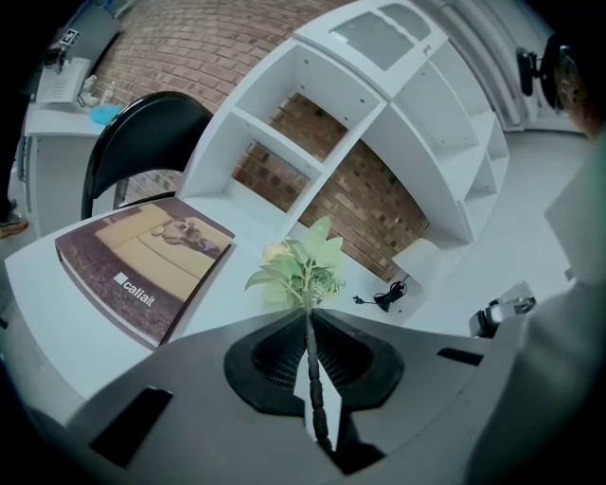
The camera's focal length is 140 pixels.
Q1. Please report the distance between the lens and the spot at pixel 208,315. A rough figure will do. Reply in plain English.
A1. The distance from the camera to the spot at pixel 208,315 is 141 mm.

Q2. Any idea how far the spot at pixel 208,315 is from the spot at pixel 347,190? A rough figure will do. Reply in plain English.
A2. Between the spot at pixel 208,315 and the spot at pixel 347,190, the distance is 621 mm.

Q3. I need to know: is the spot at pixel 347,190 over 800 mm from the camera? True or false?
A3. false

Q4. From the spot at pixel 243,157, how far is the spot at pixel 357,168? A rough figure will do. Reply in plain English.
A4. The spot at pixel 243,157 and the spot at pixel 357,168 are 474 mm apart.

